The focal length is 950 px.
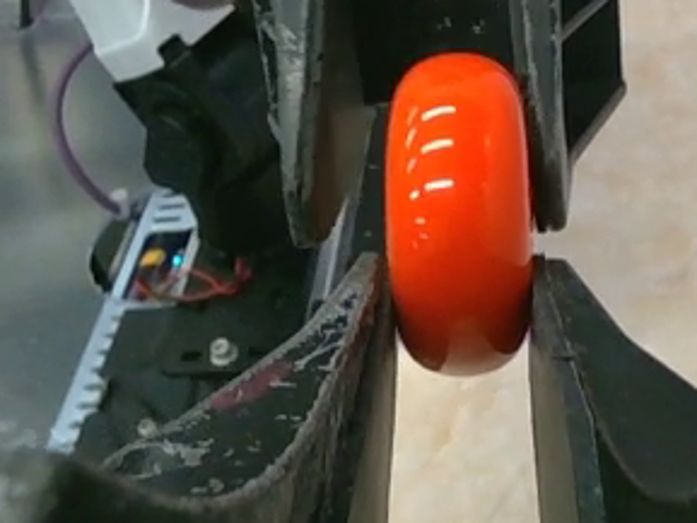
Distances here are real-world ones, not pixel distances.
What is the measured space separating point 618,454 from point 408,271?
58 millimetres

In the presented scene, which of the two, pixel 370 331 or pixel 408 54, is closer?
pixel 370 331

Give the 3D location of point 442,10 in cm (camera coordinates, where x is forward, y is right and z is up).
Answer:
(21.0, 2.1, 5.7)

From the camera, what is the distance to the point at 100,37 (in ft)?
1.434

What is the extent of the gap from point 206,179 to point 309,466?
0.410 meters

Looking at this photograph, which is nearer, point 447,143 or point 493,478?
point 447,143

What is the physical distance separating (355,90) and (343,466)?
122mm

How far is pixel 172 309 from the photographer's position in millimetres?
535

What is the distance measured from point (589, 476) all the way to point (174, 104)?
39.4 cm

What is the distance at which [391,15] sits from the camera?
212mm

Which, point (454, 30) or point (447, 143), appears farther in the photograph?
point (454, 30)

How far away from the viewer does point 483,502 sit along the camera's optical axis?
42.6 cm

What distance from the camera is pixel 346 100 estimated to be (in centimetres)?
18.9

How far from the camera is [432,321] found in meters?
0.130

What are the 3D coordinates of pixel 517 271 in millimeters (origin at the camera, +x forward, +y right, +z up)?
(128, 23, -1)

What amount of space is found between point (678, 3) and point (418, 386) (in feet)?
1.129

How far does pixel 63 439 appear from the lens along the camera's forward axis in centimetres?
50.2

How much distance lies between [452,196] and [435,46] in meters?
0.100

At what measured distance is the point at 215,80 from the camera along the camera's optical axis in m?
0.441

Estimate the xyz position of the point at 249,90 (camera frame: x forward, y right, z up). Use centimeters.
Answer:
(45.0, -4.6, 8.1)

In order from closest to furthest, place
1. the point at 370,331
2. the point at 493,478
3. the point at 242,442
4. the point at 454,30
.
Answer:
the point at 242,442 < the point at 370,331 < the point at 454,30 < the point at 493,478

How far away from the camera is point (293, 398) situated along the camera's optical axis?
0.306 feet

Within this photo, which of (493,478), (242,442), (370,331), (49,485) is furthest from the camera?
(493,478)
